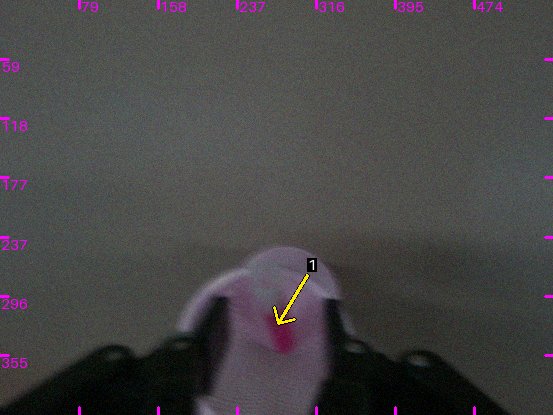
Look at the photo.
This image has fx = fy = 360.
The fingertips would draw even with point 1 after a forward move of 1.8 inches.
